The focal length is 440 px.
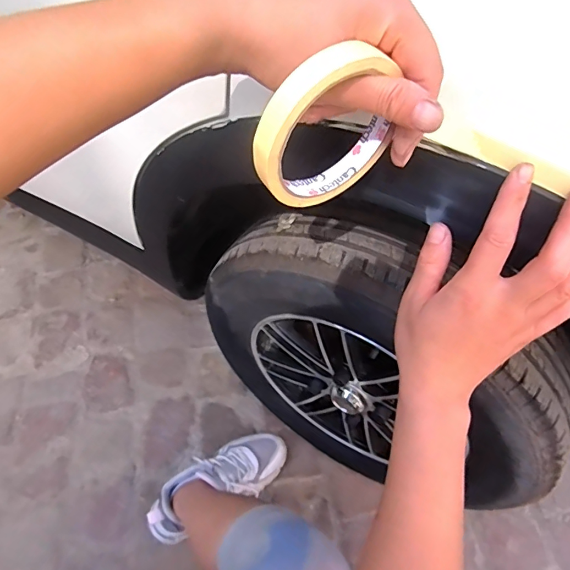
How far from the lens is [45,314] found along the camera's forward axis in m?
1.14

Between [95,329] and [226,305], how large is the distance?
0.60 meters

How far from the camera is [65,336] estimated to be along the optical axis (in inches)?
42.88

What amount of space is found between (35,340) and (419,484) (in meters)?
1.05

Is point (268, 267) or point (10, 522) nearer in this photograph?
point (268, 267)

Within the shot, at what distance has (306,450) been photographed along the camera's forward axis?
924mm

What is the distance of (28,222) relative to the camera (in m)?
1.34

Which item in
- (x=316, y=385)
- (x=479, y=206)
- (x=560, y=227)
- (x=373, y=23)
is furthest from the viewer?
(x=316, y=385)

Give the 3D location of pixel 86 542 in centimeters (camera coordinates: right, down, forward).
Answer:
(-36.0, 46.6, 79.5)

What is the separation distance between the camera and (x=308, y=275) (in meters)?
0.51

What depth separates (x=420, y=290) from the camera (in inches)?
12.68

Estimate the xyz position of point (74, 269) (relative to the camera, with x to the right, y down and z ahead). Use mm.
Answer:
(-588, -42, 1224)

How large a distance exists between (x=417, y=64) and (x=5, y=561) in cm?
102.1

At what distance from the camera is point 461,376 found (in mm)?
314

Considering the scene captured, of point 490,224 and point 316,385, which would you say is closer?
point 490,224

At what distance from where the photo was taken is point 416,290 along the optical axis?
0.32m

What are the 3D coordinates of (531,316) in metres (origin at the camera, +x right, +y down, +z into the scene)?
(0.165, 0.021, 0.295)

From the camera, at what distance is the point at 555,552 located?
820 mm

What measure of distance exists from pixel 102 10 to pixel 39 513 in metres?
0.94

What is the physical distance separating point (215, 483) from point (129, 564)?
0.22 meters

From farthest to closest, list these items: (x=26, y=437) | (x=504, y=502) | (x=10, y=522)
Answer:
1. (x=26, y=437)
2. (x=10, y=522)
3. (x=504, y=502)

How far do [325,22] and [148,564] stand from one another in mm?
903

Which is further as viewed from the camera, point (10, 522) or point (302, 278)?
point (10, 522)
